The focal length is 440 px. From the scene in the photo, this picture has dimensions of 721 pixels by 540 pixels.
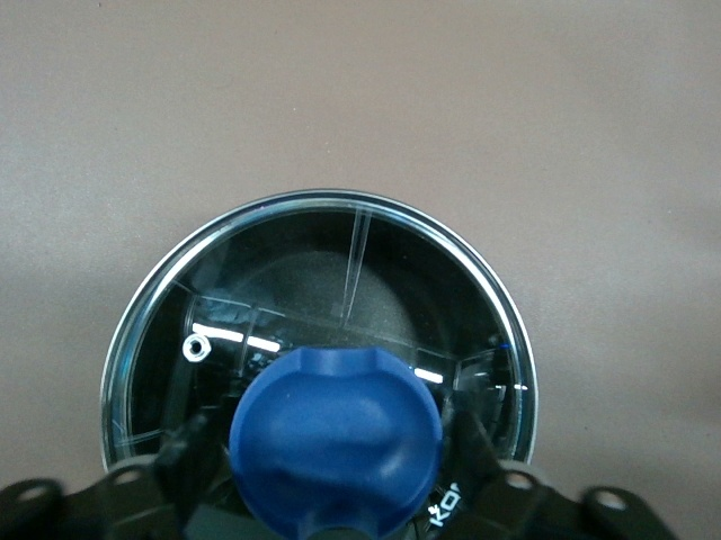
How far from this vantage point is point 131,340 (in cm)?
17.0

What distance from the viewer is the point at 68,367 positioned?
0.24 metres

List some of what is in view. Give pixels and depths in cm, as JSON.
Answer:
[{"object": "blue knob", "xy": [335, 440], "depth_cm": 12.9}]

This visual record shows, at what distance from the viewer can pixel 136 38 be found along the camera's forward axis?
0.26 m

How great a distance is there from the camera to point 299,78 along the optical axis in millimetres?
268

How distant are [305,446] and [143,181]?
0.655ft

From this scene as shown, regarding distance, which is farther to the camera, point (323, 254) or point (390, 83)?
point (390, 83)

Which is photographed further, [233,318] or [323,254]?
[323,254]

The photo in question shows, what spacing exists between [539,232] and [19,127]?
1.039 feet

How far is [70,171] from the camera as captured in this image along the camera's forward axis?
0.25 meters

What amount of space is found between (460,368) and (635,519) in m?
0.14

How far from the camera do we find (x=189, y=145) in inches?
10.20

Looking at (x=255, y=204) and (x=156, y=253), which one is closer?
(x=255, y=204)

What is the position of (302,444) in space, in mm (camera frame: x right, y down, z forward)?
(-18, 50, 128)

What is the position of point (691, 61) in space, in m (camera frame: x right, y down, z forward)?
(0.223, -0.146, 0.296)

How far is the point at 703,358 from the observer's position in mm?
284

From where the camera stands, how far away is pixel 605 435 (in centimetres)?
27.4

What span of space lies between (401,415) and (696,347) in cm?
25.8
